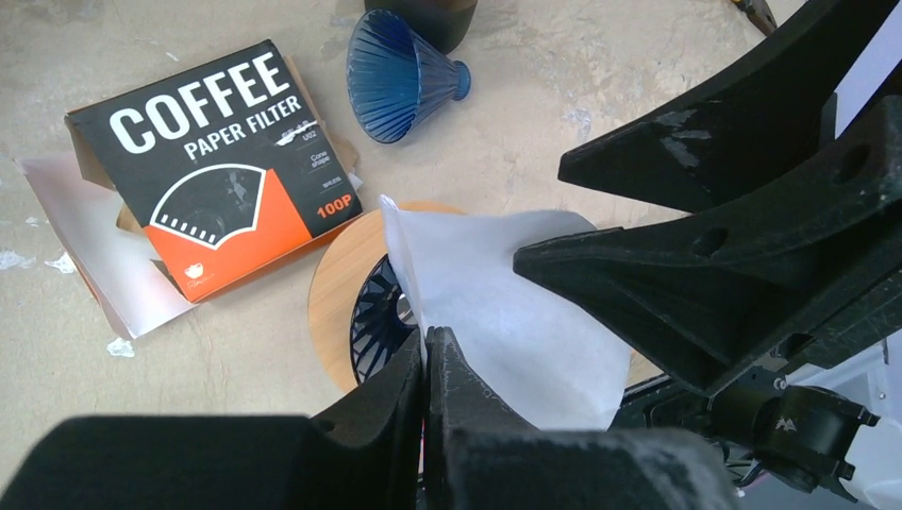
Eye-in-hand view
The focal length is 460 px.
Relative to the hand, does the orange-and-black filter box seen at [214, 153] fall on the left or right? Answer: left
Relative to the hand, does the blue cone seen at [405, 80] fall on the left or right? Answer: left
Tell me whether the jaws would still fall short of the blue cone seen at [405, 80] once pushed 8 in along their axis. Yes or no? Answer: Yes.
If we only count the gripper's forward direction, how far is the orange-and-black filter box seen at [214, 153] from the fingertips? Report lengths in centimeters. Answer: 17.0
